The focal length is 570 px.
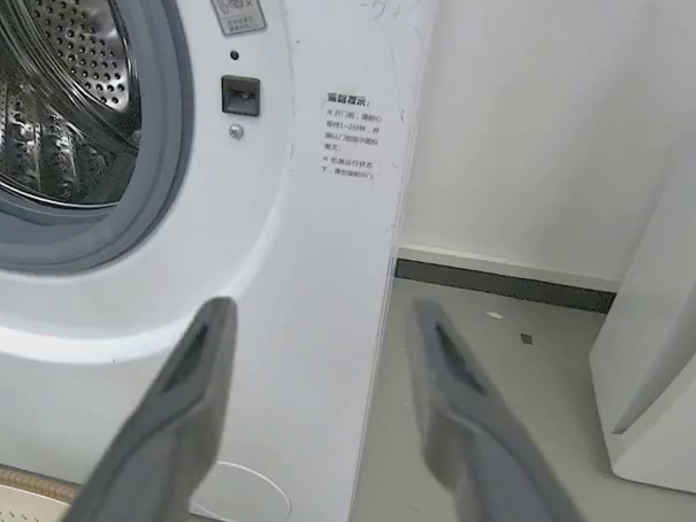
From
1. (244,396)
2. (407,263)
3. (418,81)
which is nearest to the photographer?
(418,81)

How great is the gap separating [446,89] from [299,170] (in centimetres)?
54.0

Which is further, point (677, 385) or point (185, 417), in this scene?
point (677, 385)

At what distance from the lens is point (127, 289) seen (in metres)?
0.432

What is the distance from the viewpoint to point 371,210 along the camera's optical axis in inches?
13.05

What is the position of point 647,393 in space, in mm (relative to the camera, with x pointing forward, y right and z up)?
(639, 330, -147)

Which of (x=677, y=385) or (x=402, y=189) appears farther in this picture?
(x=677, y=385)

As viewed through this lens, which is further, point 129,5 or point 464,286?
point 464,286

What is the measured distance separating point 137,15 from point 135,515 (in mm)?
301

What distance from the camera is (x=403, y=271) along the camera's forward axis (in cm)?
99.0

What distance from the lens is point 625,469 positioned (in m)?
0.673

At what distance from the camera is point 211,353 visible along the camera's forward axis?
9.9 centimetres

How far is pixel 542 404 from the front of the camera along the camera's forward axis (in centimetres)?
78.4

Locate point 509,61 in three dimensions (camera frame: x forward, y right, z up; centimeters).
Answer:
(77.1, 21.1, 26.4)

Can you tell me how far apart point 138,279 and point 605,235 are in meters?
0.716

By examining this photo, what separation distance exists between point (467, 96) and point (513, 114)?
69mm

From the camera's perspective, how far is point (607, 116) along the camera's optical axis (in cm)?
78.7

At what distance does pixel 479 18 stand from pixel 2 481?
2.445ft

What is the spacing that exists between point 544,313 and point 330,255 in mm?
683

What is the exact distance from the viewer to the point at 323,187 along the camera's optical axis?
32.9cm

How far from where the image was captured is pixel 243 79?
1.043ft

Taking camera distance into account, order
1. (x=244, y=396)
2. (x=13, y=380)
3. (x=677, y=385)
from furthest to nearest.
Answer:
(x=677, y=385)
(x=13, y=380)
(x=244, y=396)

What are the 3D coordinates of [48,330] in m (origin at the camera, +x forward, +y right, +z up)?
(0.475, -0.262, -0.061)
